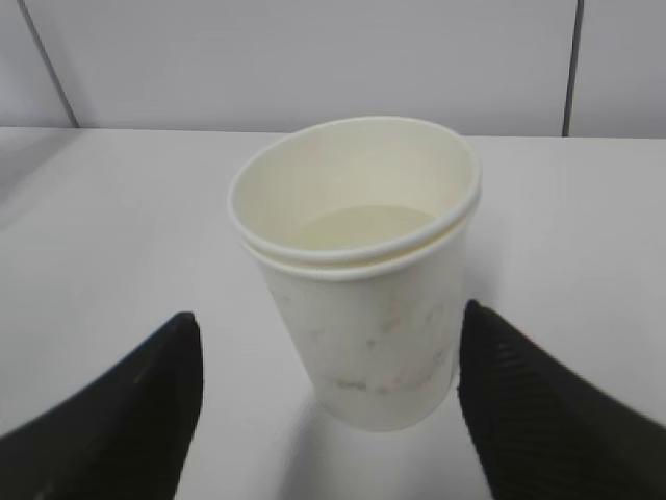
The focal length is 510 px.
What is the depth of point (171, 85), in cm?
41.1
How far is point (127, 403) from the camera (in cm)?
8.1
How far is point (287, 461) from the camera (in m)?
0.174
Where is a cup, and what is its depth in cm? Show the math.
Location: (352, 210)
Endpoints: (322, 124), (448, 387)
Size in the image = sqrt((448 - 322)^2 + (387 - 124)^2) = 292 px
Actual size ≈ 10.2 cm
Depth = focal length * actual size / size in the image = 510 * 10.2 / 292 = 17.8 cm
